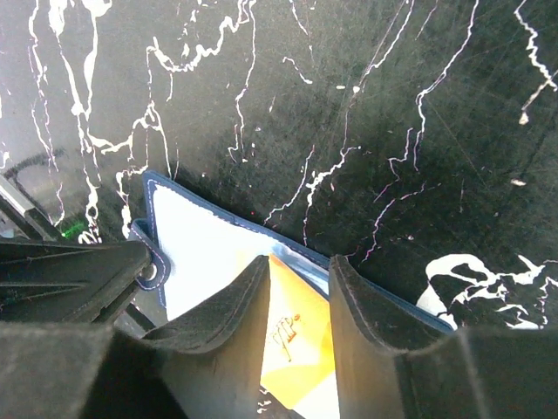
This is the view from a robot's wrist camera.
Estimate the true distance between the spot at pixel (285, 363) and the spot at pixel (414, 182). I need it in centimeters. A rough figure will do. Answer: 12 centimeters
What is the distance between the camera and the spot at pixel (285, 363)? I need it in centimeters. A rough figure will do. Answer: 19 centimeters
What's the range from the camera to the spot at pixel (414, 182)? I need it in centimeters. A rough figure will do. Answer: 12 centimeters
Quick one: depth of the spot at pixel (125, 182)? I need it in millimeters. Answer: 225 millimeters
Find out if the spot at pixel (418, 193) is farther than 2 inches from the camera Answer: yes
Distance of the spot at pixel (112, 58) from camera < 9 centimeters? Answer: no
